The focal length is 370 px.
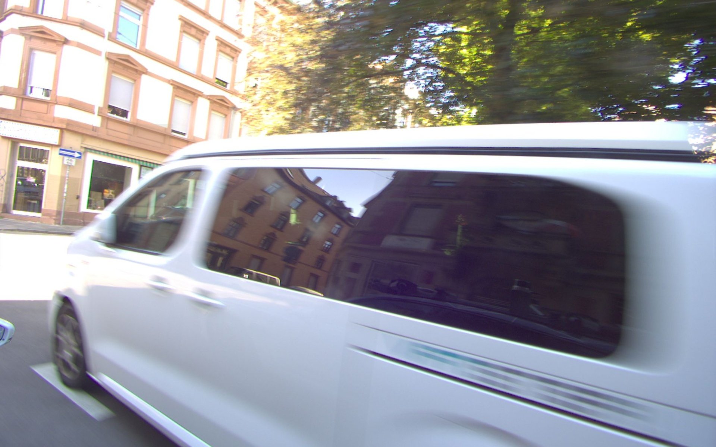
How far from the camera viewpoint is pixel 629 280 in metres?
1.00

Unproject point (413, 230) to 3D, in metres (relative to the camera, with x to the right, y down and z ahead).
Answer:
(0.20, -0.01, 1.35)

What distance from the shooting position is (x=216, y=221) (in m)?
2.07

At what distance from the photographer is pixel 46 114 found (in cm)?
1538

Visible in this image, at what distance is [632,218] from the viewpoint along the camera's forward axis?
41.0 inches

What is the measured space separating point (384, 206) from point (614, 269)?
0.78 metres

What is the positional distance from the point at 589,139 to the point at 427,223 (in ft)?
1.94

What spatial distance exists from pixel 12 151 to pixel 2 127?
92 centimetres

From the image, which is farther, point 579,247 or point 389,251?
point 389,251

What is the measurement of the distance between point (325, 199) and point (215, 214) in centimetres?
76

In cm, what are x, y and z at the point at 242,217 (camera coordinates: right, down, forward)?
(-65, -9, 205)

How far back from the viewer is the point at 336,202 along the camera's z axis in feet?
5.12

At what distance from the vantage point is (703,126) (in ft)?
3.44

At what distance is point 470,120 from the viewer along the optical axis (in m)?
1.21

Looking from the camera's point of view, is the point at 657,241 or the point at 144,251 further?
the point at 144,251

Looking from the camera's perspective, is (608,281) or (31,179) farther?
(31,179)

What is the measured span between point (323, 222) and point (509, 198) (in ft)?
2.43

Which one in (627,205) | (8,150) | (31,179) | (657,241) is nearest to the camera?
(657,241)

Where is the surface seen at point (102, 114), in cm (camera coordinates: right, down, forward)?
(-1153, -514, 1648)

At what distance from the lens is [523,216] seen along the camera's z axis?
126 centimetres

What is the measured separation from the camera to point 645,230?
1.02 meters

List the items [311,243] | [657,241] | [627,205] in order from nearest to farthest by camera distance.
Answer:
[657,241]
[627,205]
[311,243]

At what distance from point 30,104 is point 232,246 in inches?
756
